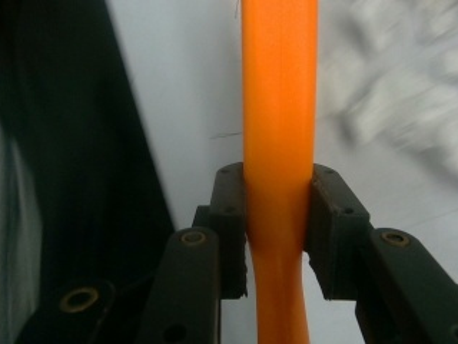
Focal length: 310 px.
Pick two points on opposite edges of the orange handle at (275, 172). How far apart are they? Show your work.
True size ≈ 2.0 cm
Opposite edges: (245, 172), (311, 172)
Size in pixels = 311 − 245 = 66 px
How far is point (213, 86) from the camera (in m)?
0.209
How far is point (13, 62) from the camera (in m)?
0.239
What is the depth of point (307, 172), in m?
0.092
